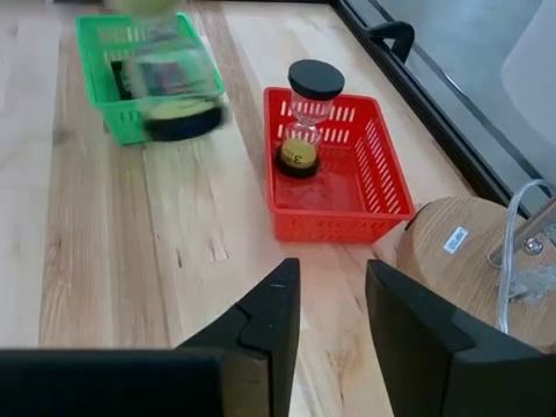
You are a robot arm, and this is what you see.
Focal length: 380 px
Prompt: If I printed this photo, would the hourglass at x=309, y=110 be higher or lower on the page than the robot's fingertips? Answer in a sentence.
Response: The hourglass at x=309, y=110 is higher in the photo.

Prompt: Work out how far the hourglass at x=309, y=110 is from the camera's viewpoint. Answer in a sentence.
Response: The camera's distance to the hourglass at x=309, y=110 comes out to 321 mm.

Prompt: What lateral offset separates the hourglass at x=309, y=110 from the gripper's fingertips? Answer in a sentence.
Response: The left/right displacement of the hourglass at x=309, y=110 relative to the tool tip is 1 mm left.

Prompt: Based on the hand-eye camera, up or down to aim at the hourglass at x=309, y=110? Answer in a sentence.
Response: To aim directly at the hourglass at x=309, y=110, the end effector must shift, in its own camera frame, up.

